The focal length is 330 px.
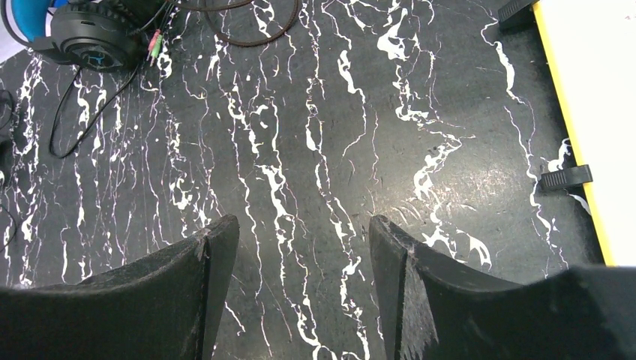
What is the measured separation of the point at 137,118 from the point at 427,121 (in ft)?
1.29

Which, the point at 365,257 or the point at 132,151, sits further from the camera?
the point at 132,151

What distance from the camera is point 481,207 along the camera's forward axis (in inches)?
11.09

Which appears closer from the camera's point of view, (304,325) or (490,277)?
(490,277)

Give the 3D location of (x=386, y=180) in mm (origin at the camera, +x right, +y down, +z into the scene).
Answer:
(66, -3, 316)

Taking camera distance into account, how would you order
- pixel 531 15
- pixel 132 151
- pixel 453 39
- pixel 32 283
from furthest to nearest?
pixel 32 283, pixel 132 151, pixel 453 39, pixel 531 15

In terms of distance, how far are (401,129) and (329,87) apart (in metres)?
0.09

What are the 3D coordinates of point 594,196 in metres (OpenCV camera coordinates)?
(0.199, 0.009, 0.231)

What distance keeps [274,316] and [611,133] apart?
0.32 metres

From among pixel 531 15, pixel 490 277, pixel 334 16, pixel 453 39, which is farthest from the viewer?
pixel 334 16

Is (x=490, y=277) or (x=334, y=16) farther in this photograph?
(x=334, y=16)

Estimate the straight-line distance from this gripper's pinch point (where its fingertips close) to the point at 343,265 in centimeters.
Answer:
18.3

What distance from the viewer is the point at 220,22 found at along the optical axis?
0.43 meters

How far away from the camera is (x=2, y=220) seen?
53.9cm

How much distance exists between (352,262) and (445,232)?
9.0 cm

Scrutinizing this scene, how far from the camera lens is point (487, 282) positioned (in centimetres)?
7.1

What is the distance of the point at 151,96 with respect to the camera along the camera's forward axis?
17.99 inches

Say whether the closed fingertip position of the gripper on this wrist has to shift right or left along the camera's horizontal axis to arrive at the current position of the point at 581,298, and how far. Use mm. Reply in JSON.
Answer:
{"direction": "right", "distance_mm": 37}

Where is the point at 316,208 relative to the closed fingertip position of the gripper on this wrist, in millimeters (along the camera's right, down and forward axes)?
(6, 9, 189)

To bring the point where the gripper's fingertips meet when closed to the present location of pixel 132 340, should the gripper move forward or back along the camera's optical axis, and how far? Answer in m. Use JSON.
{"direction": "back", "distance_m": 0.085}

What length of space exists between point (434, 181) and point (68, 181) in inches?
20.74

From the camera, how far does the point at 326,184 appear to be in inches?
13.32

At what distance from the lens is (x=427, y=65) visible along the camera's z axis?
0.32 metres

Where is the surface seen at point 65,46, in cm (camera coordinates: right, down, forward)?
(-32.1, -17.4, 40.8)

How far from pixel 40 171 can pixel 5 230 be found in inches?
4.59

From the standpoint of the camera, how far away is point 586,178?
22.9cm

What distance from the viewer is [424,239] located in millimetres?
295
